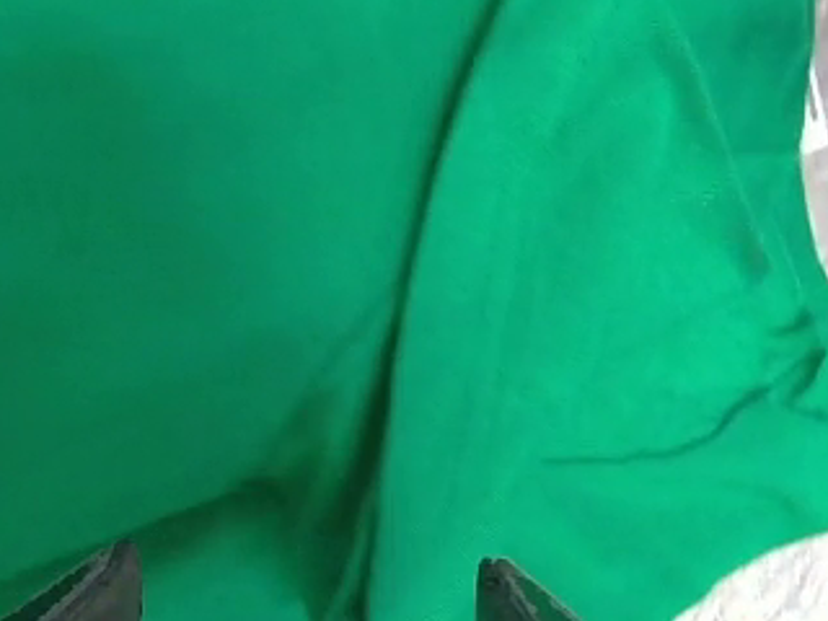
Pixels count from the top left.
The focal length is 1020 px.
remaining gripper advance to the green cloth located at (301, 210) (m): 0.081
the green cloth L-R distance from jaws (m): left by 0.004
